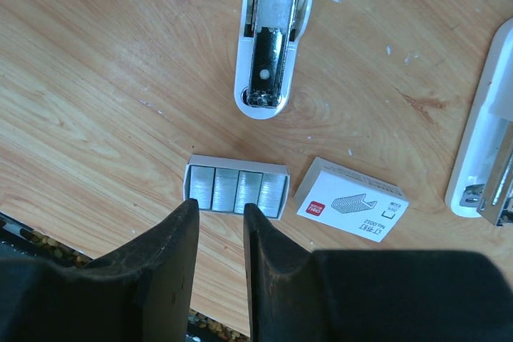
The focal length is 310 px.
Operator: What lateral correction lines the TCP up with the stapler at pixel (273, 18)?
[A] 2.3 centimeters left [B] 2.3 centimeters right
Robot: [B]
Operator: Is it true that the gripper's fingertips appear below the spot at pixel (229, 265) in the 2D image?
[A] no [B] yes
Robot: [A]
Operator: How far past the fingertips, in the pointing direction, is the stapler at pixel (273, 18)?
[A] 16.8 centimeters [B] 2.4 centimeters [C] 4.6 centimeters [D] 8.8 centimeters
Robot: [C]
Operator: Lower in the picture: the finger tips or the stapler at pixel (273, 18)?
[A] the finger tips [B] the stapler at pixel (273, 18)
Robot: [A]
